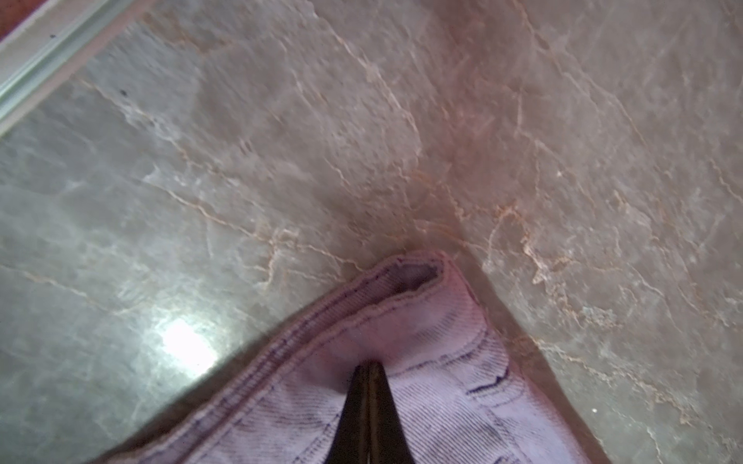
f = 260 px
[request] to reach the cloth at column 406, row 318 do the jaws go right?
(A) No
(B) Yes
[reply] B
[request] Would the jaws have to travel up or down in the wrist-cam image to be aimed directly at the cloth at column 406, row 318?
(A) up
(B) down
[reply] A
[request] Approach-axis distance from fingertips to the cloth at column 406, row 318, please.
[reply] 10 mm.
